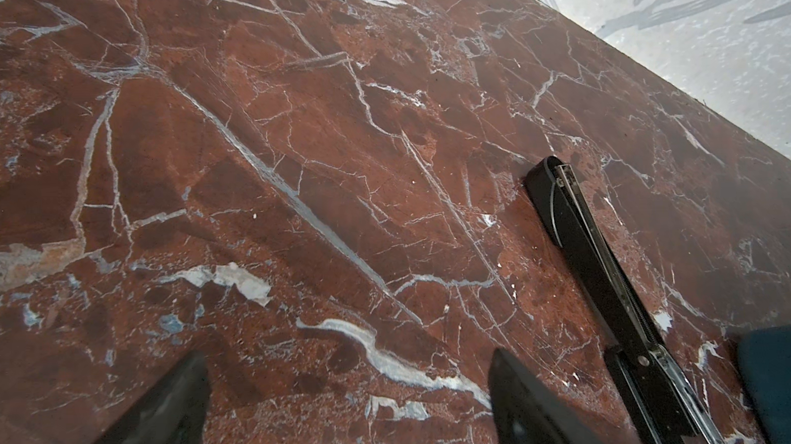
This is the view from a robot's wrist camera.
(1) what's the forward distance to the long black stapler at 680,436 from the fingertips along the tool axis
I need it in centimeters. Tell me briefly.
Solution: About 5.9 cm.
(2) Find how much the long black stapler at 680,436 is above or below the end effector axis, per the wrist camera. I need it in centimeters. Tell me briefly.
Solution: 14.7 cm down.
(3) Test item: indicate whether the long black stapler at 680,436 is located left or right of the gripper. Tell me briefly.
Solution: Right!
